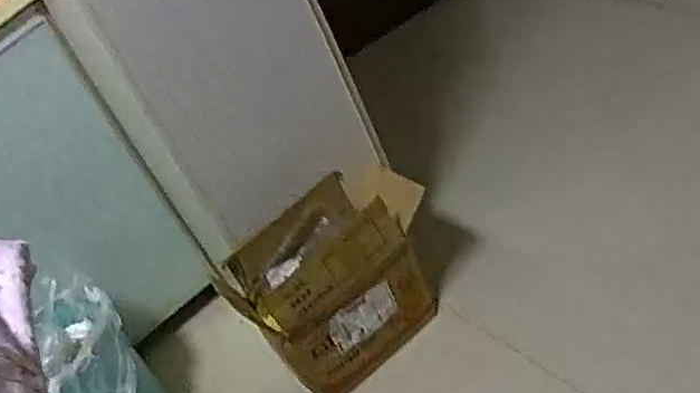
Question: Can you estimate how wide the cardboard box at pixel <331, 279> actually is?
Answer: 12 in wide.

